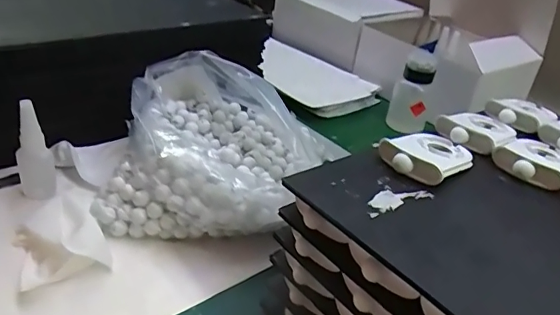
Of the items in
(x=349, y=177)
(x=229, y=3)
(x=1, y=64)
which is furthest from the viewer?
(x=229, y=3)

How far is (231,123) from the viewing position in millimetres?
591

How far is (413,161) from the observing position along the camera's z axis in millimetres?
377

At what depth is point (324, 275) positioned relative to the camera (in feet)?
1.168

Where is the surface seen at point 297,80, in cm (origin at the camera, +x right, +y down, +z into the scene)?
(2.7, -12.2, 76.5)

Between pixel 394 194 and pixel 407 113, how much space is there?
43.5 cm

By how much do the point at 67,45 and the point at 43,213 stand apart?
16.6cm

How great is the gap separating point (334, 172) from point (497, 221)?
122mm

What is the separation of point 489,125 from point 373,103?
1.247ft

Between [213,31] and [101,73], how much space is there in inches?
6.34

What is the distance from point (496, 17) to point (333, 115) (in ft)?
1.214

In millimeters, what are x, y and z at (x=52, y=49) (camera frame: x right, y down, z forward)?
(-222, -105, 470)

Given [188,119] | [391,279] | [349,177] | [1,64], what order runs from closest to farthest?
1. [391,279]
2. [349,177]
3. [1,64]
4. [188,119]

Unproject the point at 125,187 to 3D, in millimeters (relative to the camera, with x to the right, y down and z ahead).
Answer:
(-147, 28, 459)

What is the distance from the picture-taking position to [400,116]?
767mm

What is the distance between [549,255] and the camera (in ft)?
1.072

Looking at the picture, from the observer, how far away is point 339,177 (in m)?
0.369

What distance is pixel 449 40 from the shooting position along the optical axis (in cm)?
93.7

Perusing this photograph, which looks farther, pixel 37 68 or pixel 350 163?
pixel 37 68

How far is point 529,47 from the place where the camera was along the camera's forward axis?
2.695 ft

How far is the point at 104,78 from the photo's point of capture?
1.733 feet

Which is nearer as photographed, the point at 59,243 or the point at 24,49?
the point at 59,243

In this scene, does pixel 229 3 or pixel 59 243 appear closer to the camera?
pixel 59 243
